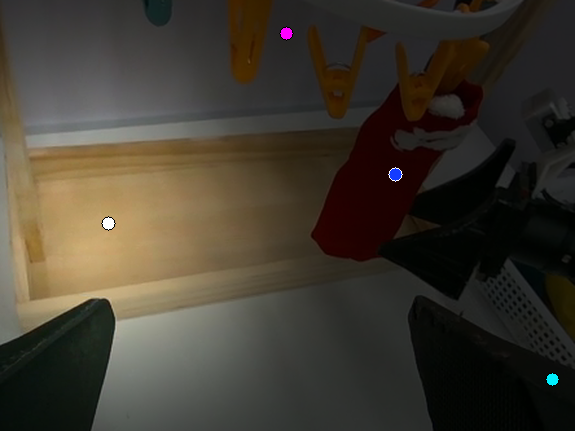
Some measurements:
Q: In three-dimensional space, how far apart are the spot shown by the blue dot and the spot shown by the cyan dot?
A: 356 mm
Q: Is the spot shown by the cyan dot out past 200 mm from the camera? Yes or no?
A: no
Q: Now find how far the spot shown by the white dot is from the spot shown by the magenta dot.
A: 398 mm
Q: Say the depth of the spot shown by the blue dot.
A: 434 mm
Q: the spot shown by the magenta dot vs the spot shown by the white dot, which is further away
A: the spot shown by the magenta dot
